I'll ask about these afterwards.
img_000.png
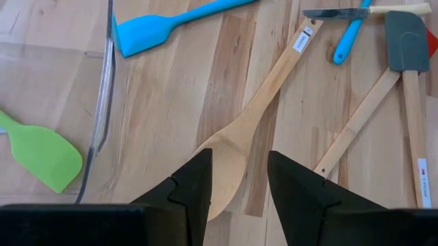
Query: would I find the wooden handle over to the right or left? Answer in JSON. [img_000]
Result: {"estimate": "right"}
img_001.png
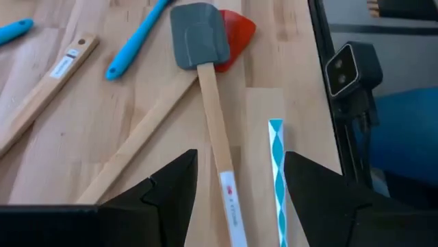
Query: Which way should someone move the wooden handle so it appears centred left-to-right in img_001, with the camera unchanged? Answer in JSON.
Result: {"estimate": "right"}
